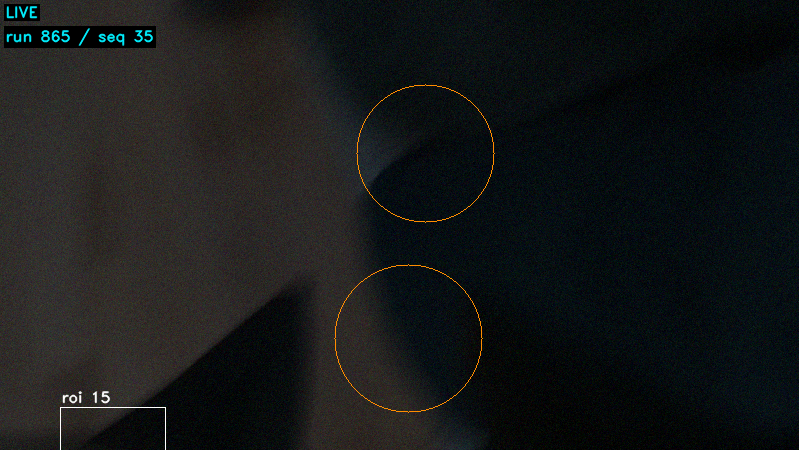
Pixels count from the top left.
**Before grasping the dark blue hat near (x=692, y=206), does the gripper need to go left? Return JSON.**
{"value": false}

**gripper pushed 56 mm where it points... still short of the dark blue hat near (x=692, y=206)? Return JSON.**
{"value": true}

